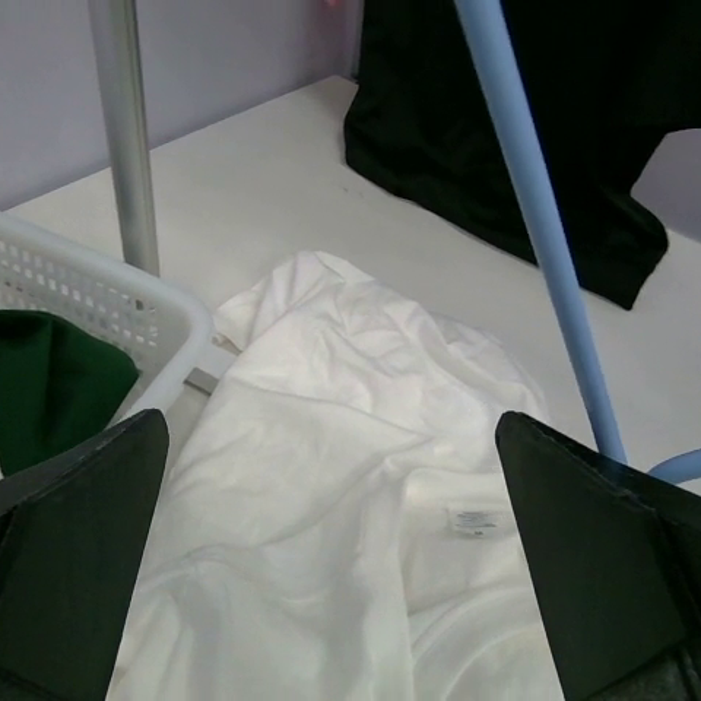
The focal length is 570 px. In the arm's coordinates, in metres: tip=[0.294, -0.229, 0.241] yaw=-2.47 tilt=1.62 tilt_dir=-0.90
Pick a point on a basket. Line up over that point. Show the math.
Basket: at (35, 269)
Going straight down, the gripper lands at: (305, 645)
Error right in the picture ~ -0.196 m
Error up in the picture ~ 0.217 m
Picture right, in the arm's axes = (cos(yaw), sin(yaw)) = (cos(-2.47), sin(-2.47)) = (-0.783, -0.622)
Picture up, in the arm's axes = (-sin(yaw), cos(yaw)) = (0.622, -0.783)
Move = error right * picture right + error up * picture up = -0.196 * (-0.783, -0.622) + 0.217 * (0.622, -0.783) = (0.288, -0.048) m
New position = tip + move = (0.294, -0.229) + (0.288, -0.048) = (0.582, -0.277) m
Distance to move = sqrt(0.288**2 + (-0.048)**2) = 0.292 m
Already lined up (within 0.02 m)? 0.292 >= 0.02, so no
